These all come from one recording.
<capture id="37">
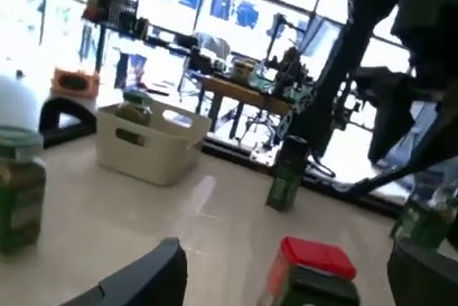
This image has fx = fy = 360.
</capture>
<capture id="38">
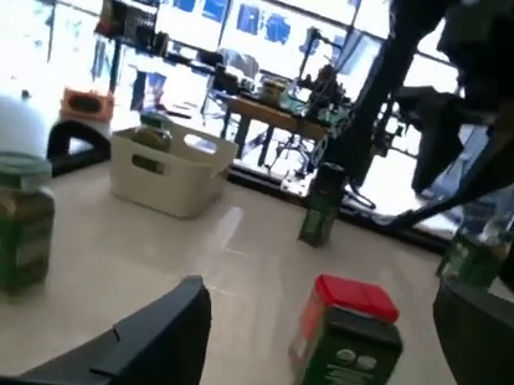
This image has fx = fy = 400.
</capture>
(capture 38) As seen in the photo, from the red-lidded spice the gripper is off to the left.
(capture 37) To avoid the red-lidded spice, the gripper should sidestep left.
